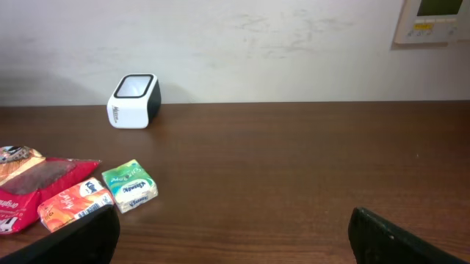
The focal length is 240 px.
Relative to the jaws, the side-to-side position of the red bag at (37, 176) is 28 cm to the left.
From the fingertips, the distance to the orange Kleenex pack at (85, 197) comes to 29 cm.
The along-axis distance from the fingertips to the red bag at (37, 176) works out to 21 cm.
